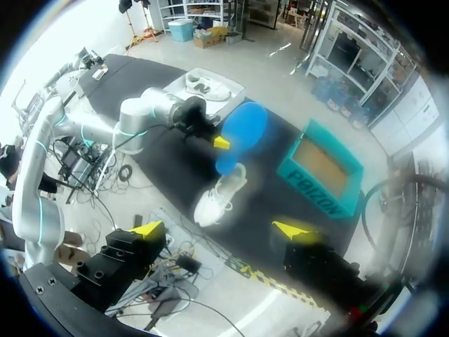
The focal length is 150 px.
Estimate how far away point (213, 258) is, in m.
1.10
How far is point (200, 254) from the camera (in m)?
1.11
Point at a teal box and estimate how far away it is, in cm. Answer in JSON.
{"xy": [337, 207], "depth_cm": 46.3}
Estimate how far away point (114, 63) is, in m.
1.12
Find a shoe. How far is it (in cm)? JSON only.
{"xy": [214, 203], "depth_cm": 51.9}
